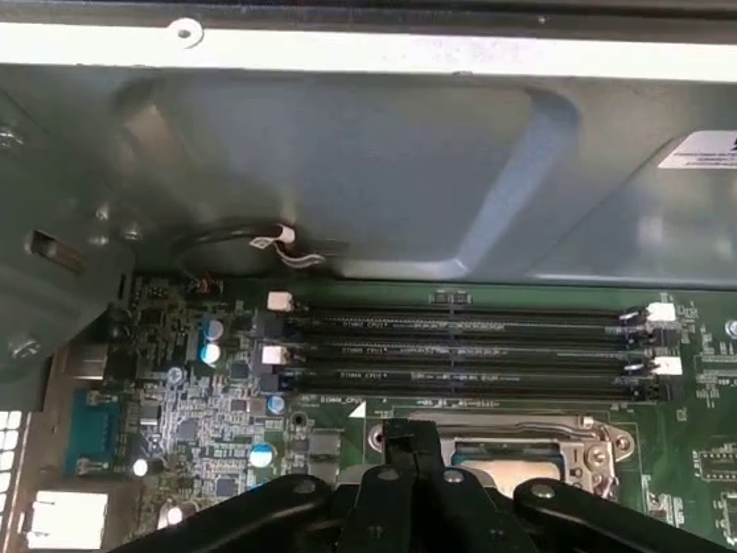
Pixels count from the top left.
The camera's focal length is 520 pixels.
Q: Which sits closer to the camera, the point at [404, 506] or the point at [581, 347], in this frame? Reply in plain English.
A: The nearer to the camera, of the point at [404, 506] and the point at [581, 347], is the point at [404, 506].
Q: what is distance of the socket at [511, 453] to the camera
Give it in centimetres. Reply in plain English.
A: The image puts the socket at [511, 453] at a depth of 19.4 centimetres.
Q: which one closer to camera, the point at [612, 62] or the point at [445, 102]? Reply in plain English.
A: From the camera's viewpoint, the closer of the point at [612, 62] and the point at [445, 102] is the point at [612, 62].
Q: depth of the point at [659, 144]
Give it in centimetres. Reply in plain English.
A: The depth of the point at [659, 144] is 10.9 centimetres.
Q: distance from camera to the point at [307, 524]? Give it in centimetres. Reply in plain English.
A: The range from the camera to the point at [307, 524] is 10.1 centimetres.
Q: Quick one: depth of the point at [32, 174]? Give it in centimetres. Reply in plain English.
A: The depth of the point at [32, 174] is 12.0 centimetres.
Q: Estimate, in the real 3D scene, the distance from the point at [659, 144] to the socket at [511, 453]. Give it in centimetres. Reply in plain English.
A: Taking depth into account, the point at [659, 144] and the socket at [511, 453] are 12.7 centimetres apart.
